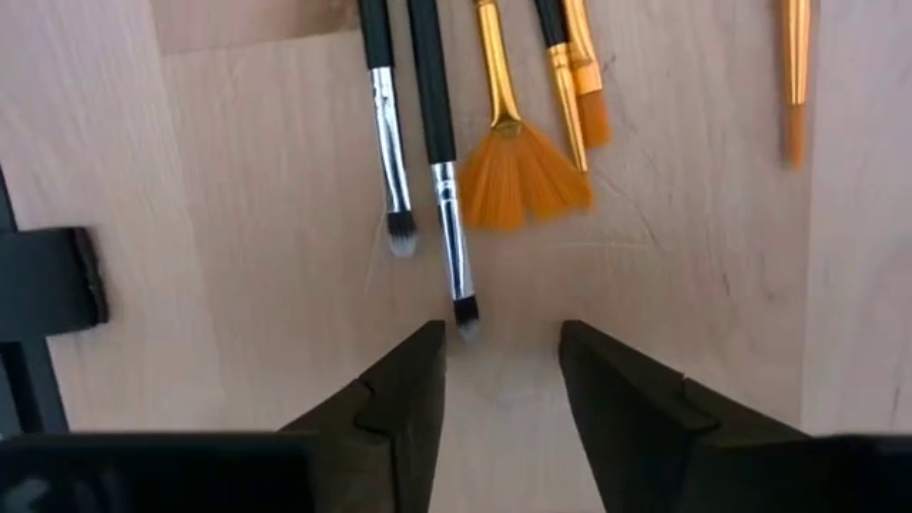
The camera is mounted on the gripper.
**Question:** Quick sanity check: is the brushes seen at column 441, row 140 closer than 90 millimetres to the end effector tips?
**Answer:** Yep

